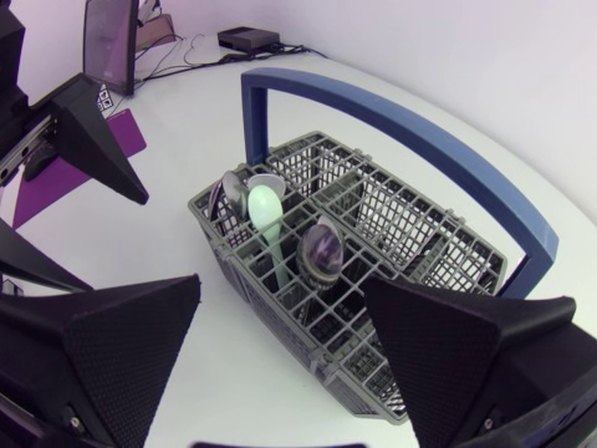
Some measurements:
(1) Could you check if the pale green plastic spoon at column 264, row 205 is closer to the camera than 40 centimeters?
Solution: Yes.
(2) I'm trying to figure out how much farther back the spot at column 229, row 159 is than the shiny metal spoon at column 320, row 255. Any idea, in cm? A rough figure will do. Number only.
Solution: 28
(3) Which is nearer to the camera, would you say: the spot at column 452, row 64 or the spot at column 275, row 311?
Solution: spot at column 275, row 311
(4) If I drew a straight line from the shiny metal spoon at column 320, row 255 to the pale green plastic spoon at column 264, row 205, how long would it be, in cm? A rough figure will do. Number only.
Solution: 7
